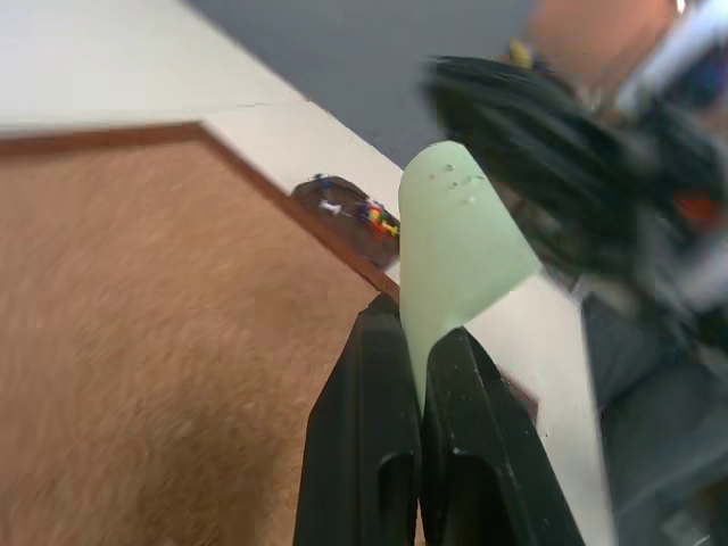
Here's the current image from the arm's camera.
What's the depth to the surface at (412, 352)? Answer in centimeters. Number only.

7.4

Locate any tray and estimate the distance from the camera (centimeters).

(347, 207), 34.3 cm

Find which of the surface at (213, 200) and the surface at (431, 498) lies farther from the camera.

surface at (213, 200)

